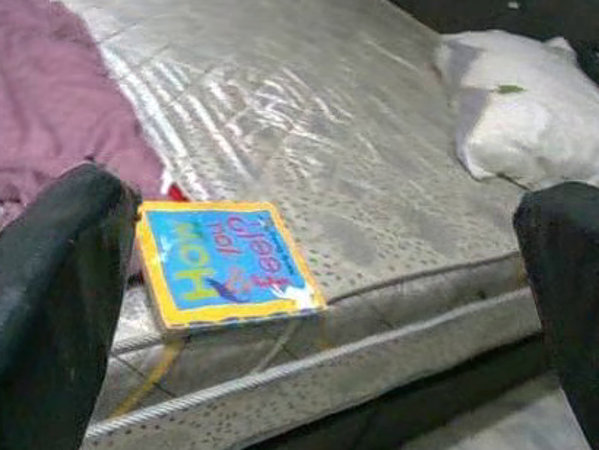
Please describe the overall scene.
A mattress with a patterned, partly shiny surface fills most of the view, and a colourful book lies near its edge. A piece of fabric is spread over the upper left, and a pale, bulky object resembling a pillow or stuffed bag rests at the upper right. Two dark gripper fingers extend into view from the left and right sides.
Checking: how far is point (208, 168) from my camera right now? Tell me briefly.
That's 803 mm.
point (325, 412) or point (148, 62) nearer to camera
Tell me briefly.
Point (325, 412), it seems.
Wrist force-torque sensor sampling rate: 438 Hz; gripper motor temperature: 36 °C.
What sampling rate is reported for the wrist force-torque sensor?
The reported sampling rate is 438 Hz.
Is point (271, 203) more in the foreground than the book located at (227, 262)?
No.
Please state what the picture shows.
The picture shows a brightly coloured book lying near the edge of a mattress, between two dark gripper fingers.
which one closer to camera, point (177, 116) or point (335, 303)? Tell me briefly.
Point (335, 303) is closer.
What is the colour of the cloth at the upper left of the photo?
Dusky pink or mauve
